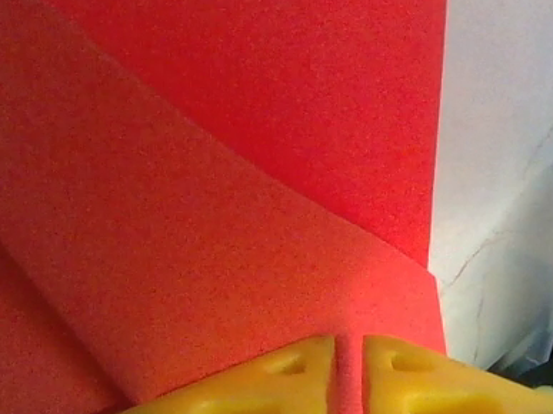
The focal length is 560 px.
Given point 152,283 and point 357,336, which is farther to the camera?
point 357,336

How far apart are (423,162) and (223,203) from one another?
1.69 inches

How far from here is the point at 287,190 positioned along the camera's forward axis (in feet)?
0.26

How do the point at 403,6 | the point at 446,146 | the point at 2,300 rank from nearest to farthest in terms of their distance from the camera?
the point at 2,300 < the point at 403,6 < the point at 446,146

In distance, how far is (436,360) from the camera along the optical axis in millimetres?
80

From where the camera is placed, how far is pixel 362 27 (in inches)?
3.11

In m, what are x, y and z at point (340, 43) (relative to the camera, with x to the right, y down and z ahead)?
(0.009, -0.023, 0.077)

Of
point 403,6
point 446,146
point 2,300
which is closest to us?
point 2,300

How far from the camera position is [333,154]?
0.273 ft

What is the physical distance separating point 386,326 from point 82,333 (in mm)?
57

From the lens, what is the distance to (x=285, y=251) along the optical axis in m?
0.08

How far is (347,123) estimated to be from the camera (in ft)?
0.27

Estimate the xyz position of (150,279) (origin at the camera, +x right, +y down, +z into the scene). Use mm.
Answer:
(-15, 8, 70)

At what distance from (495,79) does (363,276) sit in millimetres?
52

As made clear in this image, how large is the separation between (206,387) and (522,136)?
0.311 feet

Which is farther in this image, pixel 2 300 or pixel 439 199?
pixel 439 199

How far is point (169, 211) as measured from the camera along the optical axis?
0.07m

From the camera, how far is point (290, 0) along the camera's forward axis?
0.229ft

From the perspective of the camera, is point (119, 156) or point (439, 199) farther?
point (439, 199)

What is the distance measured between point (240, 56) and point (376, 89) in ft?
0.09

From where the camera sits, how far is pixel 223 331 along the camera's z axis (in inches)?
3.11

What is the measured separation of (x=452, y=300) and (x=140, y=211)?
0.292ft

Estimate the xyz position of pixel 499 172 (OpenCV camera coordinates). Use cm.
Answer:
(5.2, -0.8, 12.7)
